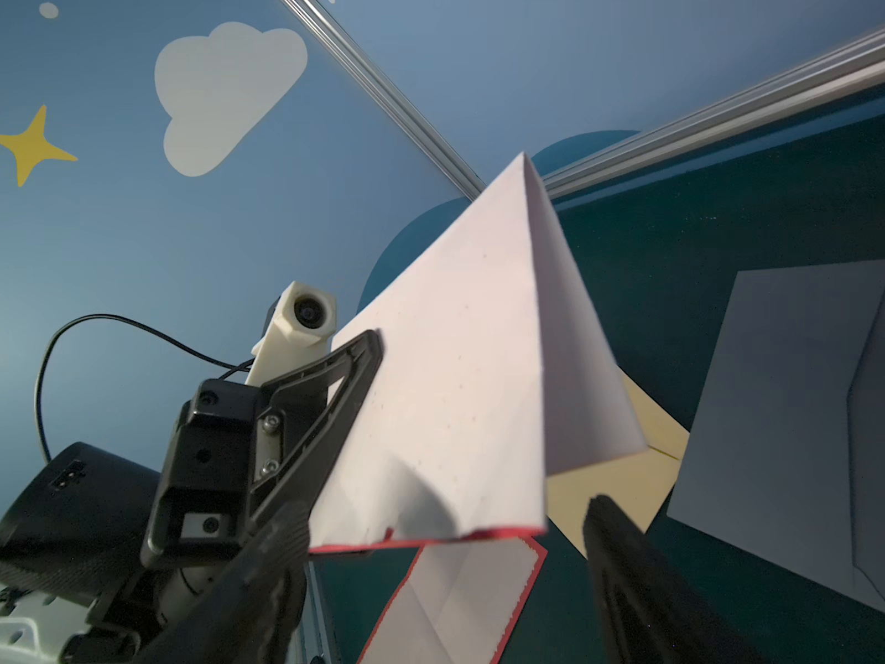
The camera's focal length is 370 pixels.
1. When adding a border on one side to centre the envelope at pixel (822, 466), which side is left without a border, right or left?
left
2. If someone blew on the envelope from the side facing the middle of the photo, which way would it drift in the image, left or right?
right
